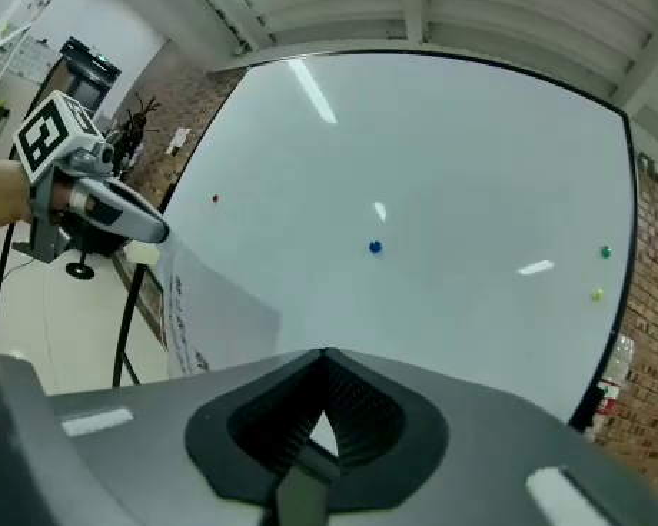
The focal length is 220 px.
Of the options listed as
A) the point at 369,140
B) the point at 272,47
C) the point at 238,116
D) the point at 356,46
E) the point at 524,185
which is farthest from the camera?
the point at 272,47

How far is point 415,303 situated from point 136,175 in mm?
3078

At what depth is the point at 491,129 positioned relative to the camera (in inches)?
11.59

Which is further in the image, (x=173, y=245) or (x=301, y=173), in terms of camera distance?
(x=301, y=173)

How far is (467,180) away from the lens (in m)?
0.306

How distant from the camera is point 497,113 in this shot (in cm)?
29.1

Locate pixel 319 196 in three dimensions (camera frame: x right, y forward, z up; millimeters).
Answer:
(-18, 406, 129)

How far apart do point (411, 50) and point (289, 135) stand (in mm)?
388

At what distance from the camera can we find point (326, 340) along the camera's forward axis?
0.355 metres

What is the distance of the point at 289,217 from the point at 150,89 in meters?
4.773

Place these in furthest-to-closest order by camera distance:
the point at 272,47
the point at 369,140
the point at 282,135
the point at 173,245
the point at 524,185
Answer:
1. the point at 272,47
2. the point at 282,135
3. the point at 369,140
4. the point at 524,185
5. the point at 173,245

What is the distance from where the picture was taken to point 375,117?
38.7 cm

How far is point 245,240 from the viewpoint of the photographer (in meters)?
0.462

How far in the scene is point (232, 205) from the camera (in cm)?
50.0

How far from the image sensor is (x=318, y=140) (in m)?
0.431

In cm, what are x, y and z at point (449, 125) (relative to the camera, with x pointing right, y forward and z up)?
(22.7, 32.6, 25.4)

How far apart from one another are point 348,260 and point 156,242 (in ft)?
0.903

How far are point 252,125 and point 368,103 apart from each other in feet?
1.123

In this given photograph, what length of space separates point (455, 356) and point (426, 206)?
0.235m

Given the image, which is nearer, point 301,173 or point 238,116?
point 301,173

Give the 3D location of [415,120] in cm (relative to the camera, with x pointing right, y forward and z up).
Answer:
(17.0, 35.3, 27.5)

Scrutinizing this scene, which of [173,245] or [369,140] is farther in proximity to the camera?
[369,140]

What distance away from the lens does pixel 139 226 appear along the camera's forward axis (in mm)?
174
